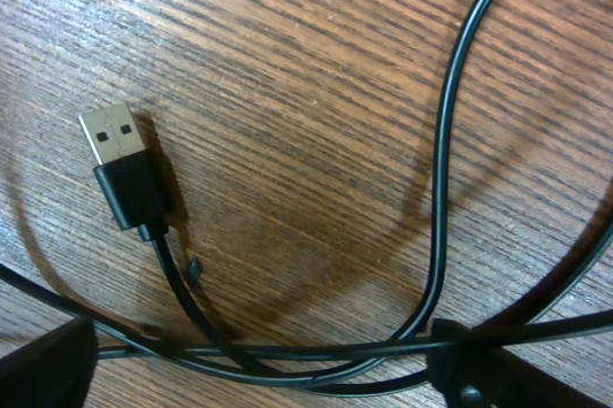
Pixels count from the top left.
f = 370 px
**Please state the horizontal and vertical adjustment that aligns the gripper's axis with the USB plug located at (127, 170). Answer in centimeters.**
Left: 3 cm, up: 4 cm.

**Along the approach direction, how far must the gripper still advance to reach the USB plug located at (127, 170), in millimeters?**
14 mm.

